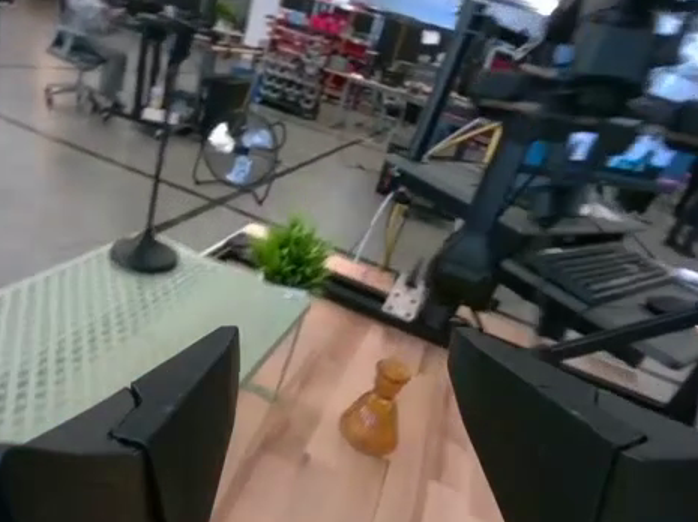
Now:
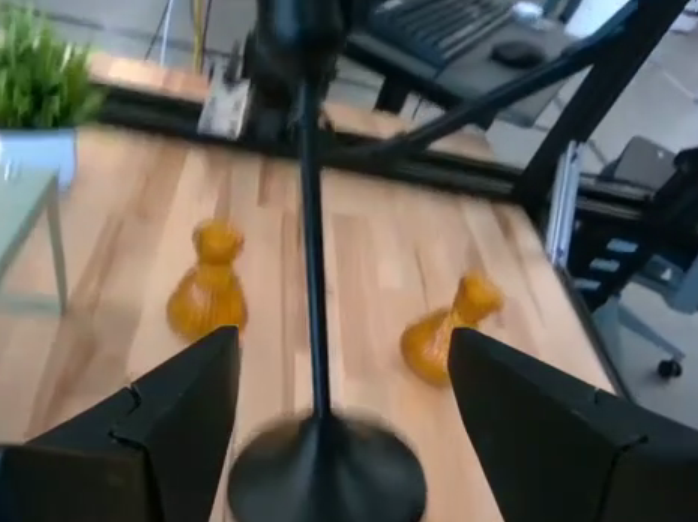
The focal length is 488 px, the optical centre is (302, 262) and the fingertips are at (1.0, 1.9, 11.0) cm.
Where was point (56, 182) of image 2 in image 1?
[306, 311]
